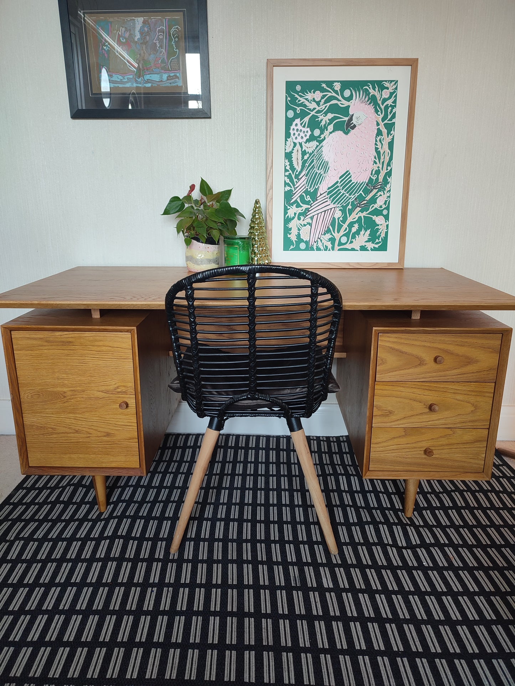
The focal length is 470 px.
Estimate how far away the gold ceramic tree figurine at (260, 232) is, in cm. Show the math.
Edges: (256, 199), (262, 264)
Real size ≈ 23.1 cm
Size in pixels = √((262 − 256)² + (264 − 199)²) = 65 px
Depth = focal length × real size / size in pixels = 470 × 23.1 / 65 = 167.0 cm
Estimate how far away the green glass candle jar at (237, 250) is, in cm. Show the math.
Edges: (237, 235), (237, 265)
Real size ≈ 10.1 cm
Size in pixels = 265 − 235 = 30 px
Depth = focal length × real size / size in pixels = 470 × 10.1 / 30 = 158.2 cm
